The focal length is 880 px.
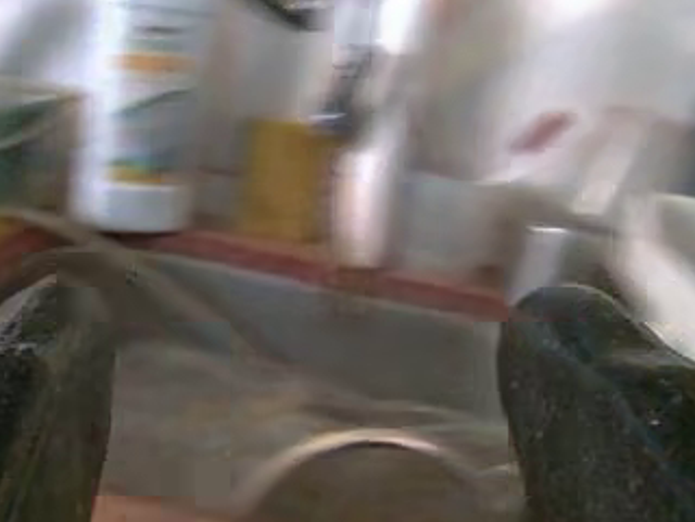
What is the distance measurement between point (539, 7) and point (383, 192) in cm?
18.1

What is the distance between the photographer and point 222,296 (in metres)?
0.648

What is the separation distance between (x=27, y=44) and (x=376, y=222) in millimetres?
321

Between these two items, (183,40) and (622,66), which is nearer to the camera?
(183,40)

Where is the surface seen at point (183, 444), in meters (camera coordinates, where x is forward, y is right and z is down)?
(0.574, -0.110, 0.123)

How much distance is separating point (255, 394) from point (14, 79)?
33.2 cm

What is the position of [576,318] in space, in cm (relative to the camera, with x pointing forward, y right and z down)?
(9.5, 2.4, 0.6)

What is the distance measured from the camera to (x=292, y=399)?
0.627 meters

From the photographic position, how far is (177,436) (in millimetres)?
577

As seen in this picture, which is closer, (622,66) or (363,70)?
(363,70)

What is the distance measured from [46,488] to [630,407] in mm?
48

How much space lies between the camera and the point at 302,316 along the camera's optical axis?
2.140 ft

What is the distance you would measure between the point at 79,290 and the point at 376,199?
559 mm

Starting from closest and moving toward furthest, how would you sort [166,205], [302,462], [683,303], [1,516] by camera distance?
[1,516], [683,303], [302,462], [166,205]

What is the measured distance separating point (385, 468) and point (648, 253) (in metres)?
0.216

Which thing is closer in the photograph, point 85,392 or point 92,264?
point 85,392

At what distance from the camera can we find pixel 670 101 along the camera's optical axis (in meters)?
0.689

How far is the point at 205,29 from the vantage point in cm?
61.0

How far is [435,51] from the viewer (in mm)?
678

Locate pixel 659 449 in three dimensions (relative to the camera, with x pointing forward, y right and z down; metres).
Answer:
(0.070, 0.024, 0.014)

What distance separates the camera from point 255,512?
547 mm

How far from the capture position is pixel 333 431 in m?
0.604

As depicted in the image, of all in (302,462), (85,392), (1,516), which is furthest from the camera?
(302,462)
